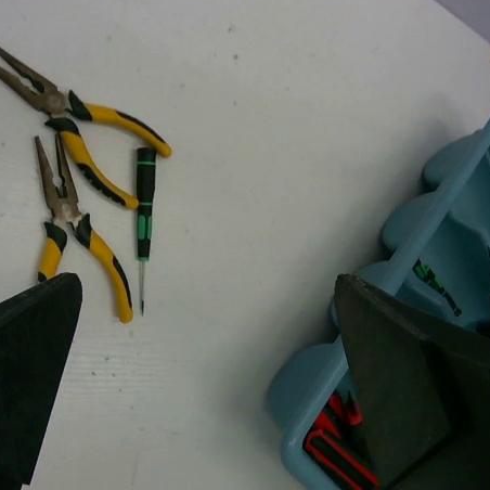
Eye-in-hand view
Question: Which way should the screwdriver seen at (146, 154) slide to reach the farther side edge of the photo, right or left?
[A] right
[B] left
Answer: [A]

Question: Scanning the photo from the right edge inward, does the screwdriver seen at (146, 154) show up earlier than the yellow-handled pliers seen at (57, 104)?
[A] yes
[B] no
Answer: [A]

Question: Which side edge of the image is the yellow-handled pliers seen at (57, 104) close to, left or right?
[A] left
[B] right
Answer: [A]

